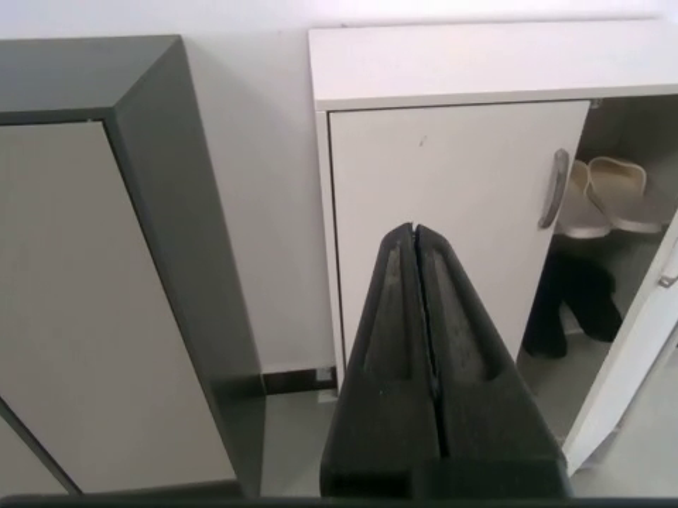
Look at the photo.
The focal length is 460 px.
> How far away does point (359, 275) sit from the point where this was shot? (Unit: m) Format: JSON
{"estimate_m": 0.502}
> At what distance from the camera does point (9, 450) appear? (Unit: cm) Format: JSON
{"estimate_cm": 67.8}
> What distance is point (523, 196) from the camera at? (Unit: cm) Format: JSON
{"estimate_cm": 46.1}
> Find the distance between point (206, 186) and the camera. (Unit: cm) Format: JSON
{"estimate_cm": 67.2}
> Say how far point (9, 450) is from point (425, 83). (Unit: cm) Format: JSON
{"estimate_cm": 72.7}
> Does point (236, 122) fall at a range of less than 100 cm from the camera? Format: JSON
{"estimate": true}
